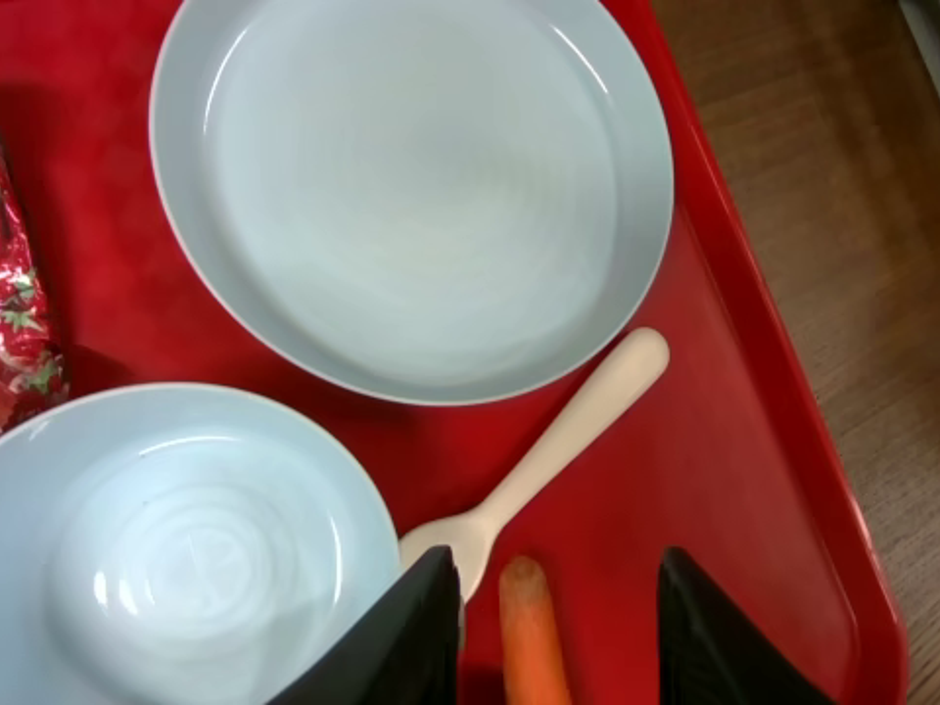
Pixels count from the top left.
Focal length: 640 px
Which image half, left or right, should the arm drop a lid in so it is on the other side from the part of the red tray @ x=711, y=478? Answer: Left.
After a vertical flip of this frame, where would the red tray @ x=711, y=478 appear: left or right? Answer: Right.
